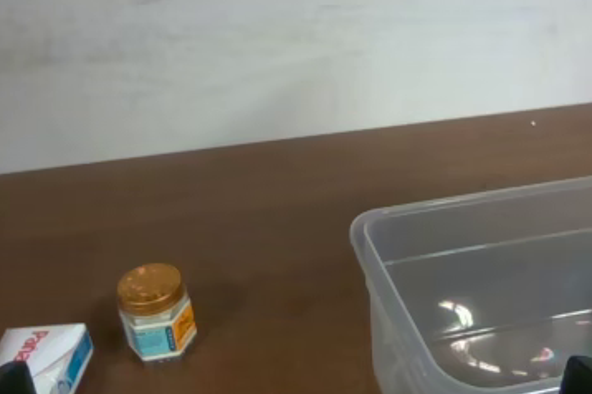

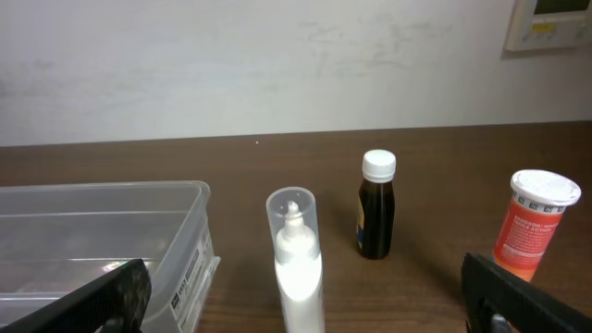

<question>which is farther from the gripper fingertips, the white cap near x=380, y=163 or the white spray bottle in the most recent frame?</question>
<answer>white cap</answer>
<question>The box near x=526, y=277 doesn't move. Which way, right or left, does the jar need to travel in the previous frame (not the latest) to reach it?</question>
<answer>right</answer>
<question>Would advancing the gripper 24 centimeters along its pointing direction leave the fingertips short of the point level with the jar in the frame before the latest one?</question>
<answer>no</answer>
